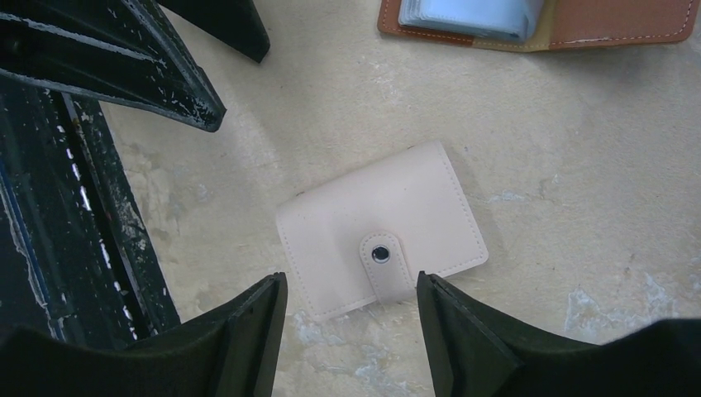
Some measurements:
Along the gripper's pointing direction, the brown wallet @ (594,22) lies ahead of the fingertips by four inches.
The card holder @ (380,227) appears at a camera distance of eight inches.
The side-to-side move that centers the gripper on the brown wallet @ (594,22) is five inches to the right.
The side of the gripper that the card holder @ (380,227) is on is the right.
